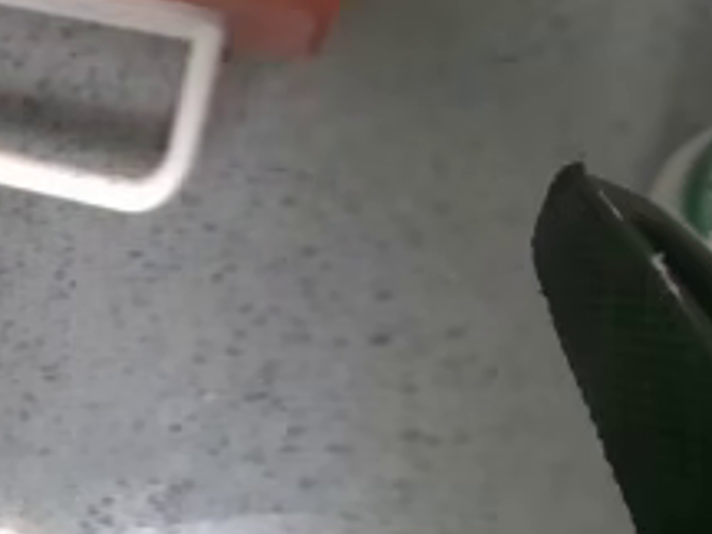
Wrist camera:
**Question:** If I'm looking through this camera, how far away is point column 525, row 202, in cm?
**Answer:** 32.6 cm

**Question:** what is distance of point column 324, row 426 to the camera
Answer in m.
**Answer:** 0.322 m

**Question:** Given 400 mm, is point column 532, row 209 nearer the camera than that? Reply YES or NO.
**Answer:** YES

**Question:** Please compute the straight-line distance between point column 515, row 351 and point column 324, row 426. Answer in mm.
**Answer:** 58 mm

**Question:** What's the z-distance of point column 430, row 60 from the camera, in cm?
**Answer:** 32.2 cm

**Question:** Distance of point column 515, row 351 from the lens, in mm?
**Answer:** 327 mm

